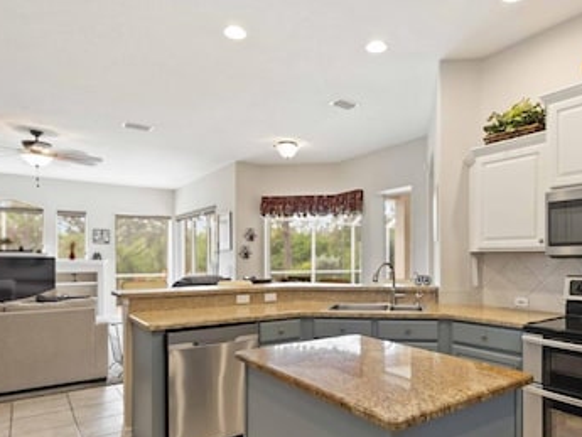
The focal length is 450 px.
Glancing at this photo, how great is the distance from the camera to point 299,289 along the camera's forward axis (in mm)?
3993

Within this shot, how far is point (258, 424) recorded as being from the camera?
180 centimetres

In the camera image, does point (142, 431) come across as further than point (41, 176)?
No

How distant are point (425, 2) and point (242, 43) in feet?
4.74

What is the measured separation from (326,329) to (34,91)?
372 cm

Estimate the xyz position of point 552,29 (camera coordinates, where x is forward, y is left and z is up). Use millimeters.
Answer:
(3186, -1942, 1389)

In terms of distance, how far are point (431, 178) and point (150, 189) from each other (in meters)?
7.15

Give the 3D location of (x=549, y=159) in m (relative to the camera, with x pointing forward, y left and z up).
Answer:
(2.78, -1.70, 0.39)

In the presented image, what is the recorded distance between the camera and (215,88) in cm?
464

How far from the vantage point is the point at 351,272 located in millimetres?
7214

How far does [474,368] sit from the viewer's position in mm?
1574

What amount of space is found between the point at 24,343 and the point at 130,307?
65.1 inches

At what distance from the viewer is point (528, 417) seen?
243 cm

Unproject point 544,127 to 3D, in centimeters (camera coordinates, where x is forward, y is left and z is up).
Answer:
(294, -176, 63)

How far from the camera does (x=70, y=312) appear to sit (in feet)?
14.9

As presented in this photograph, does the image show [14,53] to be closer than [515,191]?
No

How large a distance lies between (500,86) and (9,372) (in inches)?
192

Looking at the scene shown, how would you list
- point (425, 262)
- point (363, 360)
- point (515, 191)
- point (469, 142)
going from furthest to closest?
point (425, 262) > point (469, 142) > point (515, 191) > point (363, 360)

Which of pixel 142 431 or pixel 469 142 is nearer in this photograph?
pixel 142 431

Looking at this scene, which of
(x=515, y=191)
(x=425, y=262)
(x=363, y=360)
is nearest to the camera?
(x=363, y=360)

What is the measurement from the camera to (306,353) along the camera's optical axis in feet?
6.14

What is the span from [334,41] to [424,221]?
3057mm

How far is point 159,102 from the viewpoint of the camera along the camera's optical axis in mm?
5077
